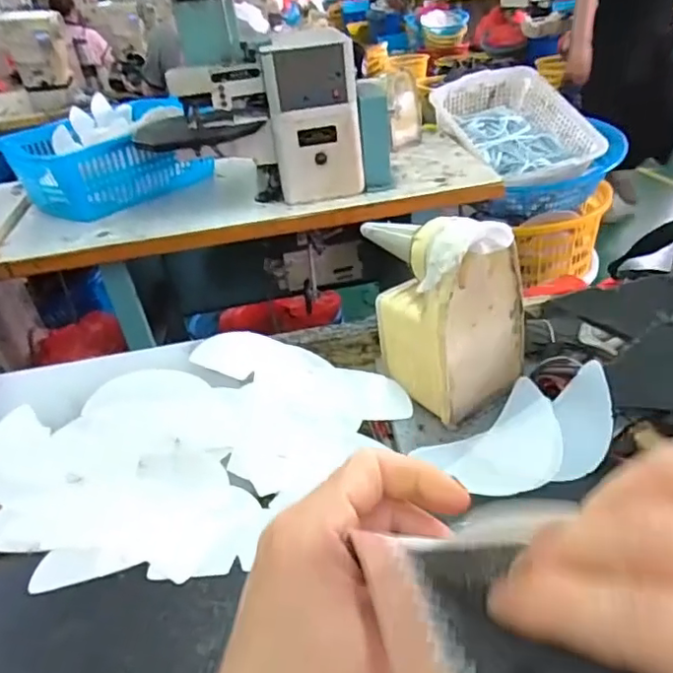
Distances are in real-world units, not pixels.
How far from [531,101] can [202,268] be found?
1.215 meters

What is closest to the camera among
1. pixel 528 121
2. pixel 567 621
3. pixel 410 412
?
pixel 567 621

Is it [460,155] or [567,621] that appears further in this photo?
[460,155]

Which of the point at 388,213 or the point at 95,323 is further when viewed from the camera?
the point at 95,323

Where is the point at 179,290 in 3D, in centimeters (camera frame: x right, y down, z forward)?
(-53.4, -15.8, 197.8)

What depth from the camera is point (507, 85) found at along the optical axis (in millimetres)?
1937

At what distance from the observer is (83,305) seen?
6.136 ft

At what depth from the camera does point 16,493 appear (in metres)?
0.584

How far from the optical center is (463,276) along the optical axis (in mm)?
554

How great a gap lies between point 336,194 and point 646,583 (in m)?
1.325

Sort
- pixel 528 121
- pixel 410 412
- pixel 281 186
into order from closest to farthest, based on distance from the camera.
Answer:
pixel 410 412 → pixel 281 186 → pixel 528 121

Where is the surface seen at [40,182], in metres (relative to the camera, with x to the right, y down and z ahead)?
(-0.744, -0.387, 1.469)

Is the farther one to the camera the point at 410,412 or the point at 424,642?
the point at 410,412

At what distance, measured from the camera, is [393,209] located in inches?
55.78

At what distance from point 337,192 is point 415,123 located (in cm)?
44.6

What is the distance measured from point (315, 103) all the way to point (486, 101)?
0.882 meters

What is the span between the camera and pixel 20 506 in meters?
0.573

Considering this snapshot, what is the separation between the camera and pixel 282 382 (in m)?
0.654

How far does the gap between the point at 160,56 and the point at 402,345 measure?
8.089 feet

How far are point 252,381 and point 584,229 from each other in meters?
1.375

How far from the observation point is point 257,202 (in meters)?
1.444

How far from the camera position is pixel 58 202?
55.62 inches

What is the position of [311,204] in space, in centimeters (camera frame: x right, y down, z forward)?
(-5.9, -31.6, 138.7)
